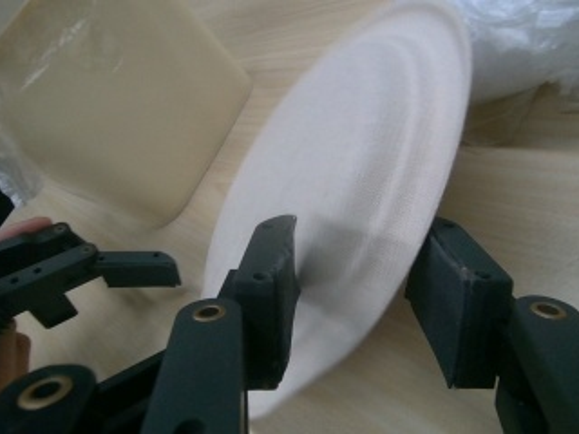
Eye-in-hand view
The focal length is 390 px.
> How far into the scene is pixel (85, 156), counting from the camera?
9.3 in, roughly.
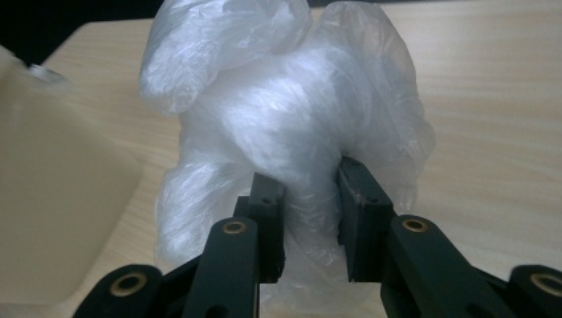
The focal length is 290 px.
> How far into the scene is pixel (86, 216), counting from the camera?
9.2 in, roughly.
